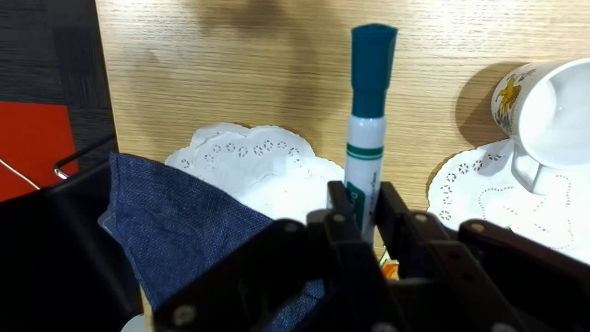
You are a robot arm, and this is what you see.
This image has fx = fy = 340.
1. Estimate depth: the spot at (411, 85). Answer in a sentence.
Relative to the camera, the spot at (411, 85) sits at a depth of 36.5 cm.
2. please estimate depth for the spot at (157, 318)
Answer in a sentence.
The range from the camera to the spot at (157, 318) is 7.9 cm.
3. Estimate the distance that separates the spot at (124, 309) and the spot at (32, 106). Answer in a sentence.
The 3D distance between the spot at (124, 309) and the spot at (32, 106) comes to 89.5 cm.
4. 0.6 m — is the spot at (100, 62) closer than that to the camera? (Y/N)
N
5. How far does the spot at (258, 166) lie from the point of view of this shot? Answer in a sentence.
Measured from the camera, the spot at (258, 166) is 41.8 cm away.
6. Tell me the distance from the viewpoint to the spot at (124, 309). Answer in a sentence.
Looking through the camera, the spot at (124, 309) is about 114.3 cm away.
